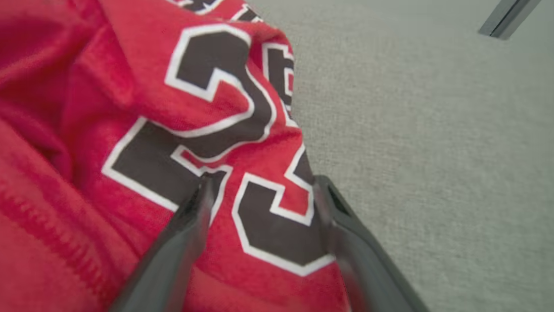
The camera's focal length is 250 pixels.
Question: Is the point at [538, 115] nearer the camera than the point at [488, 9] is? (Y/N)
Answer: Y

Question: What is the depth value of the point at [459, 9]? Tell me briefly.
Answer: That's 528 millimetres.

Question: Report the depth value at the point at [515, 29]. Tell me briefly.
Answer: Somewhere near 526 millimetres.

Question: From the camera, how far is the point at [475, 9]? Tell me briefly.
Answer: Looks like 521 millimetres.

